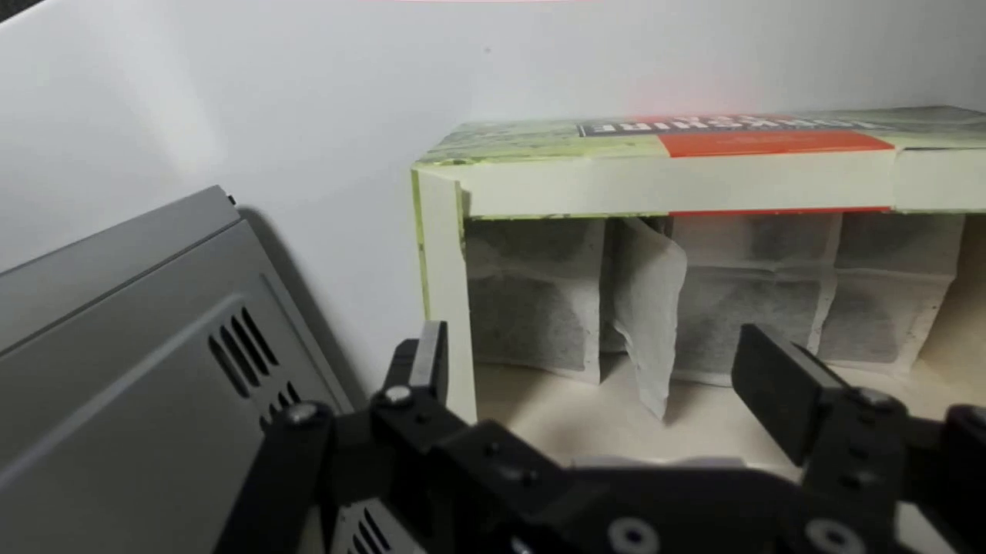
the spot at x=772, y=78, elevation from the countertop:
0.0 centimetres
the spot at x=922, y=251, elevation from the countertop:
6.6 centimetres
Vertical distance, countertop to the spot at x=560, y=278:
6.9 centimetres
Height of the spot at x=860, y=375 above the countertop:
5.6 centimetres
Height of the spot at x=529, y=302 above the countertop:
6.1 centimetres
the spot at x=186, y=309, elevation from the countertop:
9.3 centimetres
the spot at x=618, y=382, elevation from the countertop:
6.0 centimetres
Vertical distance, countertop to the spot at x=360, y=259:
0.0 centimetres
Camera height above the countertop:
31.1 centimetres
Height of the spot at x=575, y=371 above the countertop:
6.2 centimetres
